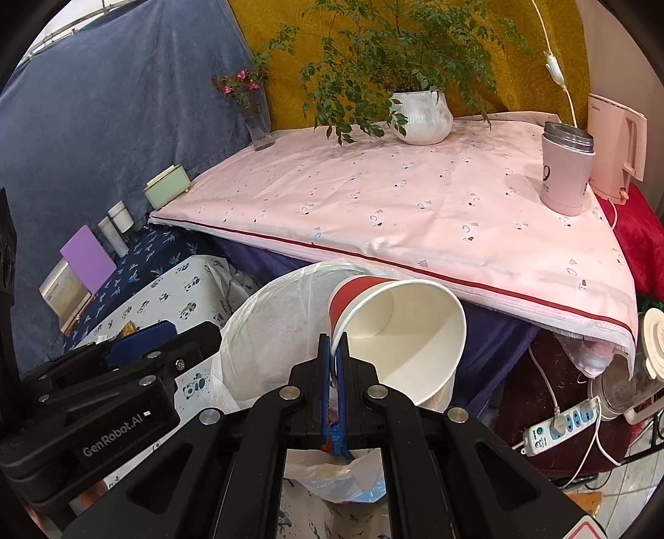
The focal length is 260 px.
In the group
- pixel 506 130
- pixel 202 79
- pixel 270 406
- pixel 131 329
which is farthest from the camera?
pixel 202 79

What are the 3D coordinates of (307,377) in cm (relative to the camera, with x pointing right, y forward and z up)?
(-1.0, 9.2, -3.7)

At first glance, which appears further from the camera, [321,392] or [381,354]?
[381,354]

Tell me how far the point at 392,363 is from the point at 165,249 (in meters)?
0.84

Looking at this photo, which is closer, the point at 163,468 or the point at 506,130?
the point at 163,468

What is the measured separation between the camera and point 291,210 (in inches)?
15.99

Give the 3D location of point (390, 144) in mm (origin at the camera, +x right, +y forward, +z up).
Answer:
(143, 574, 338)

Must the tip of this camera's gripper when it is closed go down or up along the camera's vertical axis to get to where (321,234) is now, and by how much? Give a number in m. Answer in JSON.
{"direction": "up", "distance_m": 0.095}

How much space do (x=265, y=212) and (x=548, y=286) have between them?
415mm

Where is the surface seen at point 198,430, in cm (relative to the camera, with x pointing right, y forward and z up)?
(-3.9, 5.8, -4.4)

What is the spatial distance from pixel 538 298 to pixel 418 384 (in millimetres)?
155

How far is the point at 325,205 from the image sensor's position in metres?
0.40

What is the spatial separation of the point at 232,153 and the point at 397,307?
1265 mm

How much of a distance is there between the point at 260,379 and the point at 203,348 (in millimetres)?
220

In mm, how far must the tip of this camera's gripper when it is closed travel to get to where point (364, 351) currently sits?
45

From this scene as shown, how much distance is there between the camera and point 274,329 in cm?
34.0

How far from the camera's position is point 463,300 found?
9.50 inches

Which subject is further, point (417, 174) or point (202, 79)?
point (202, 79)

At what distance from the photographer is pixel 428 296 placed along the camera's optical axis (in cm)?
14.2

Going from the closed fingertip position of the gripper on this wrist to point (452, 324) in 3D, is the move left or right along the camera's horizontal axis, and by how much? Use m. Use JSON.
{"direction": "right", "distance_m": 0.067}

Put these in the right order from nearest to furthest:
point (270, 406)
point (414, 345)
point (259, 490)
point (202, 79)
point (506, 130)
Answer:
point (259, 490), point (270, 406), point (414, 345), point (506, 130), point (202, 79)

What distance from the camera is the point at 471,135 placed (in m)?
0.52

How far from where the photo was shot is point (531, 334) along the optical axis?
371 millimetres

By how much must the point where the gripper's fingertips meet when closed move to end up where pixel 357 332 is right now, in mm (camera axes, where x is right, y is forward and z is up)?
(15, 46, -1)

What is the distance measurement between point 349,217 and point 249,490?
13.32 inches

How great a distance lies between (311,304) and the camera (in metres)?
0.35

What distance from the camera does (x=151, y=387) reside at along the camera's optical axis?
0.201 feet
